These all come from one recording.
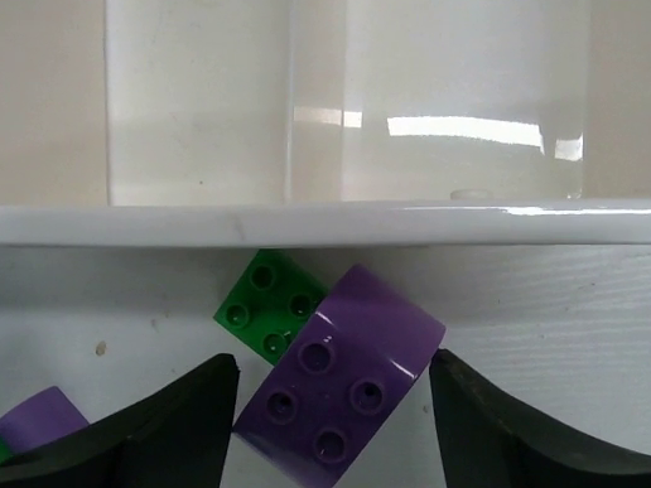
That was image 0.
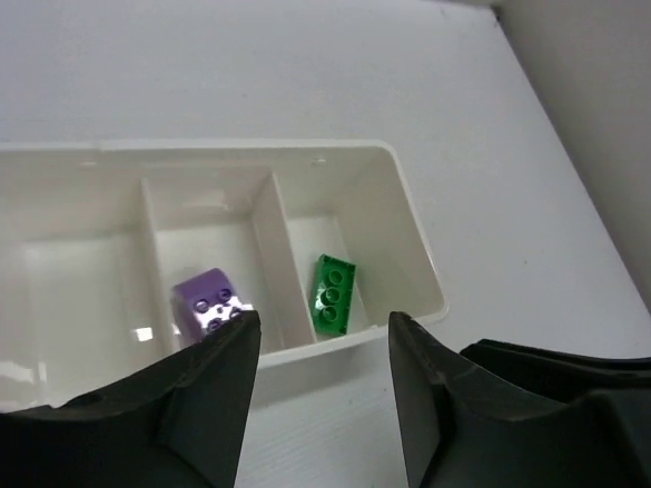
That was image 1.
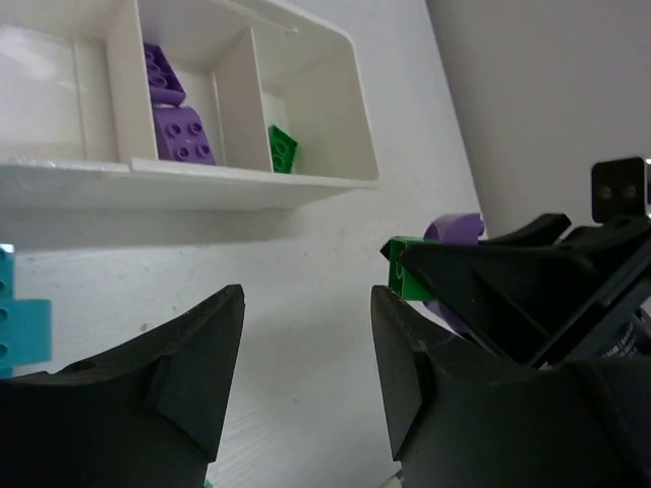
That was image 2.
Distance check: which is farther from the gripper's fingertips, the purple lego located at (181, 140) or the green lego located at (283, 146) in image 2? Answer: green lego
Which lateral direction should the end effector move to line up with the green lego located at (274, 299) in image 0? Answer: left
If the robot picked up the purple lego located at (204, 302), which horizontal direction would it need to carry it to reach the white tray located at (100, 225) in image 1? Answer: left
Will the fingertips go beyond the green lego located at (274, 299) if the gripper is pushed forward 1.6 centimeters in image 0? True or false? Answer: false
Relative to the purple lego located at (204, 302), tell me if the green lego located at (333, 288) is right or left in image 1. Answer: right
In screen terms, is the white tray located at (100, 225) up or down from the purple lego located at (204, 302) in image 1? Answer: up
